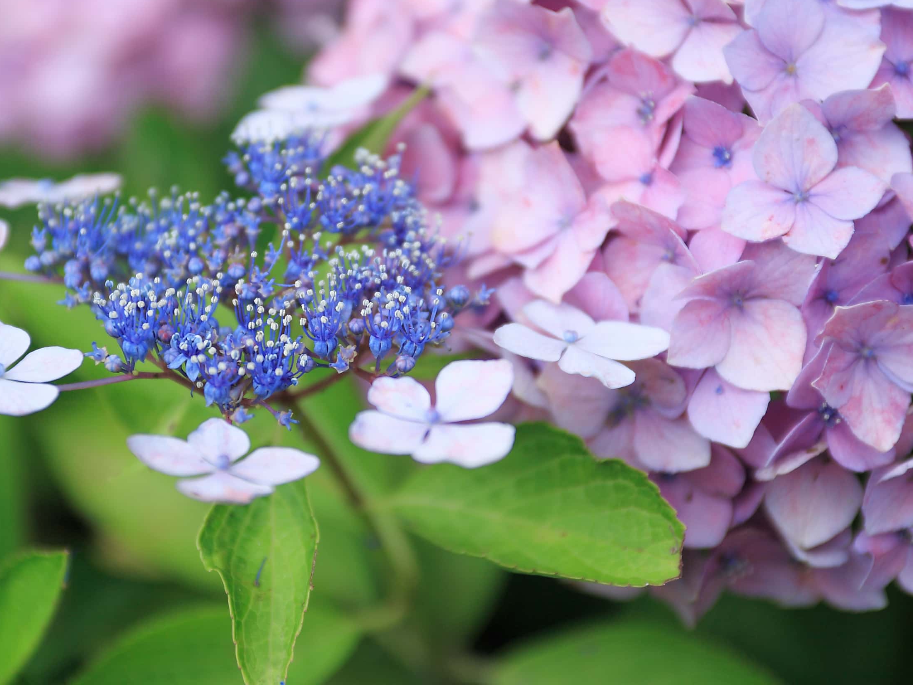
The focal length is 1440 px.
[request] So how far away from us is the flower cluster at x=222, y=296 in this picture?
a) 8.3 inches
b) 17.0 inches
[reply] a
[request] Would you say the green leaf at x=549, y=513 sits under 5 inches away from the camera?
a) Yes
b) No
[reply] b
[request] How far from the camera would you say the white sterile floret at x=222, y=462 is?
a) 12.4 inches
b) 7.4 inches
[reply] b
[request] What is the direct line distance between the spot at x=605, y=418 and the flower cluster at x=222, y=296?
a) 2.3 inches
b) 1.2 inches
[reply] a
